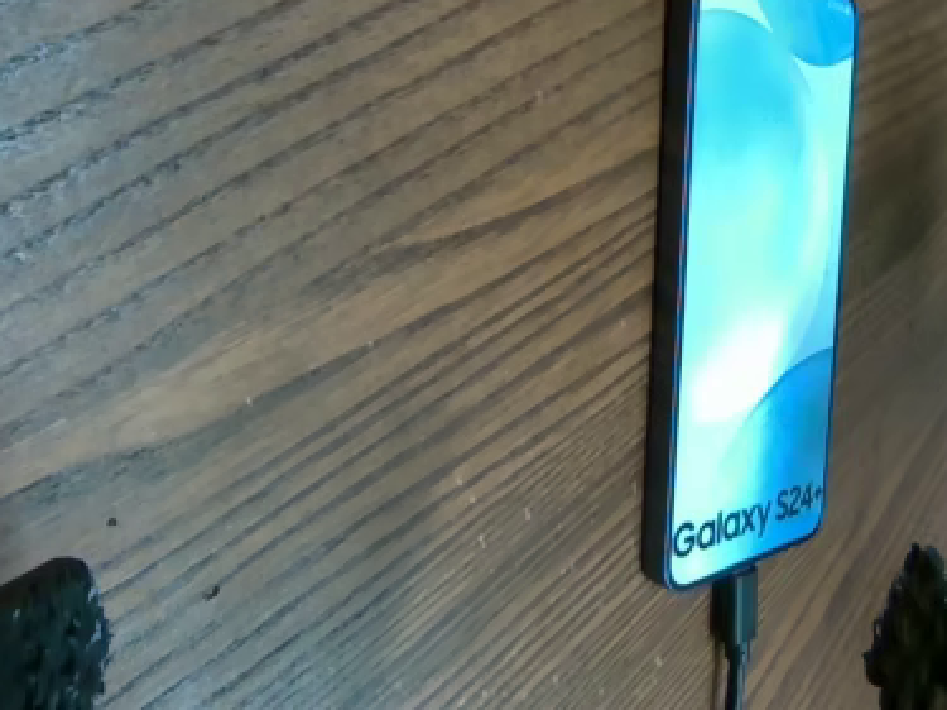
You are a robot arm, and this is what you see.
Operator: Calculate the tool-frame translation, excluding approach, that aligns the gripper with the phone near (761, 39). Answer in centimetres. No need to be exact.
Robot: Go 6 cm to the right and 5 cm up.
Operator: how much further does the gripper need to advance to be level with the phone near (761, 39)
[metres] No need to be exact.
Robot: 0.14 m or so.
